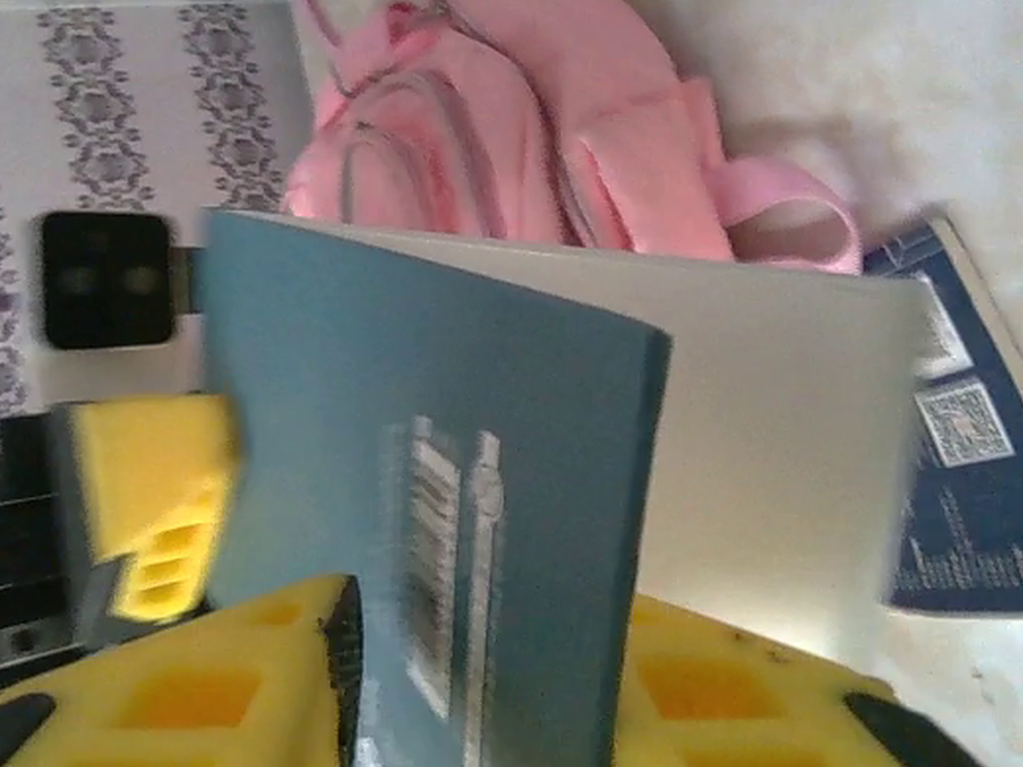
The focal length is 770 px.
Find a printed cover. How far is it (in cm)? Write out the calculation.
Location: (988, 537)
Opposite edges: (958, 243), (987, 611)
Size in pixels = sqrt((987 - 958)^2 + (611 - 243)^2) = 369 px
True size: about 13.1 cm
Distance from the camera = focal length * true size / size in pixels = 770 * 13.1 / 369 = 27.3 cm
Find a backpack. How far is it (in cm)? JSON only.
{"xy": [512, 105], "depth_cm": 33.3}
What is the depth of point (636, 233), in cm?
29.2
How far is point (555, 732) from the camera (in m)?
0.063
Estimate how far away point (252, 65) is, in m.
0.827
